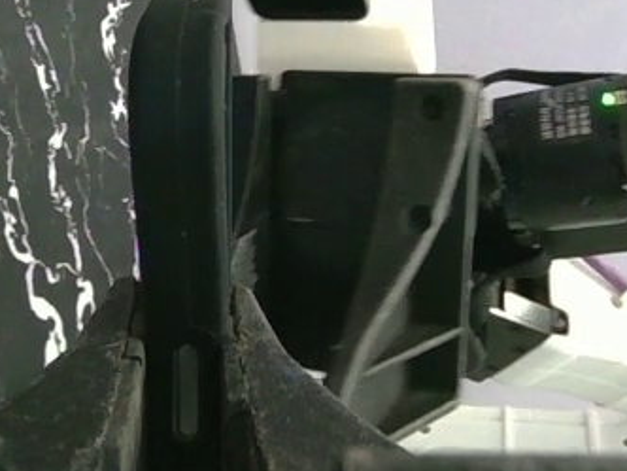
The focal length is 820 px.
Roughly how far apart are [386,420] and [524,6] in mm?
588

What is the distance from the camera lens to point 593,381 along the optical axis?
0.419 metres

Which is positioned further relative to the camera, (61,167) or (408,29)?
(61,167)

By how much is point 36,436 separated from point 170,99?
48 millimetres

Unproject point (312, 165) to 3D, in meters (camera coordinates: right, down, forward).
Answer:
(-0.001, -0.023, 0.265)

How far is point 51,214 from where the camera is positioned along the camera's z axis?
0.480m

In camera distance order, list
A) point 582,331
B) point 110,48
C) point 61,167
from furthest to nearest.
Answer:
point 110,48
point 61,167
point 582,331

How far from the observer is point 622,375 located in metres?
0.413

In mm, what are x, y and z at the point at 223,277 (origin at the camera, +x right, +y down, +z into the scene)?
(-12, 6, 110)

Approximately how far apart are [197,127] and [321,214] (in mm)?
158

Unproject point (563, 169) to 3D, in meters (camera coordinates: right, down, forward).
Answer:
(0.090, -0.025, 0.313)

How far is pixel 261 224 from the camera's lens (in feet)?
0.861

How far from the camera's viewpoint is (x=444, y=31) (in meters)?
0.766

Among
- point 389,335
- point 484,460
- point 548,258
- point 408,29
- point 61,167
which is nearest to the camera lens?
point 484,460

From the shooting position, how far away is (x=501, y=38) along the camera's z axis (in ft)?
2.487

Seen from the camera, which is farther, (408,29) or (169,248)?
(408,29)

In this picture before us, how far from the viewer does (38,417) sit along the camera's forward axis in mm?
81

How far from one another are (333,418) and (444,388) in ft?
0.590

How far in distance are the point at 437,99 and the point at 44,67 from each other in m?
0.317

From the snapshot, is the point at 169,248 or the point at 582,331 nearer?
the point at 169,248

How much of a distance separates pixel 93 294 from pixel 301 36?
30.3 centimetres

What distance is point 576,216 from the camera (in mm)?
319

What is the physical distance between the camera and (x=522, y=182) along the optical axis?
0.320 metres
